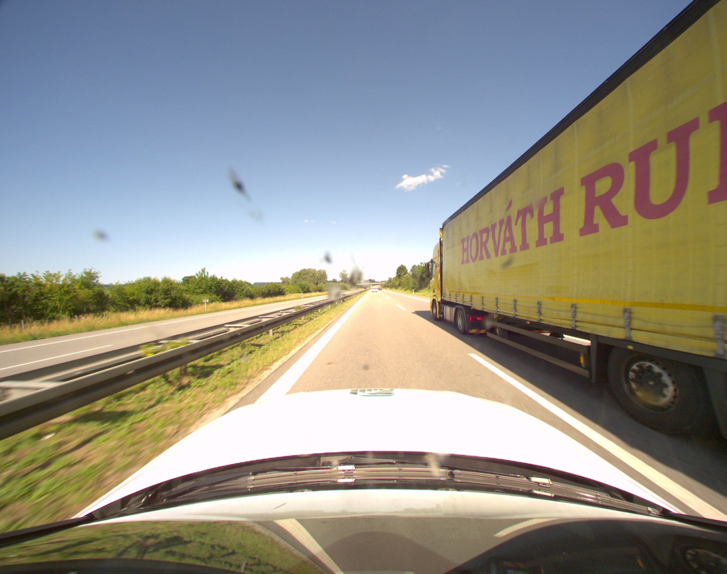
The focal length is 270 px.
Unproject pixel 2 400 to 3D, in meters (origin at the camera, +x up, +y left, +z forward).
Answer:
(-1.08, 3.46, 2.58)

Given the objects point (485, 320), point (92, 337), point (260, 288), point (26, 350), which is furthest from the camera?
point (260, 288)

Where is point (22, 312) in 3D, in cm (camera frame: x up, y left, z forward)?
(-195, 2543, 1998)

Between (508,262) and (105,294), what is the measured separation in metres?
36.3

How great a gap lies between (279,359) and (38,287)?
28.1m

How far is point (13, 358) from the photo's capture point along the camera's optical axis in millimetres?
7639

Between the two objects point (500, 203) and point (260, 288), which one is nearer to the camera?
point (500, 203)

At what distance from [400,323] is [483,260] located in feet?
16.2

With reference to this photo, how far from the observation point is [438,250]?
1199cm

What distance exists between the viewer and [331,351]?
21.2 ft

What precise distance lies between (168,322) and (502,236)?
735 inches

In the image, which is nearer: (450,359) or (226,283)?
(450,359)

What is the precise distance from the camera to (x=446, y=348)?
261 inches

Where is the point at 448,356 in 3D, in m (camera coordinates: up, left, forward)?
(-1.52, -1.72, 5.87)

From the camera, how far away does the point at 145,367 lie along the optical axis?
11.4ft

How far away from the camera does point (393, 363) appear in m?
5.44

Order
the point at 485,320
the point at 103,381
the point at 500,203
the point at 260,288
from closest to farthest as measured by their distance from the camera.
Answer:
1. the point at 103,381
2. the point at 500,203
3. the point at 485,320
4. the point at 260,288

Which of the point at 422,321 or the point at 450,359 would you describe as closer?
the point at 450,359

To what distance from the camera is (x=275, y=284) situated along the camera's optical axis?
67.1 meters

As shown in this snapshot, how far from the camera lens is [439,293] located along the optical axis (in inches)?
447

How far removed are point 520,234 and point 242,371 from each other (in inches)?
225

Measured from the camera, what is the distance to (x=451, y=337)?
8.06m

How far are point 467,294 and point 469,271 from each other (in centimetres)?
67
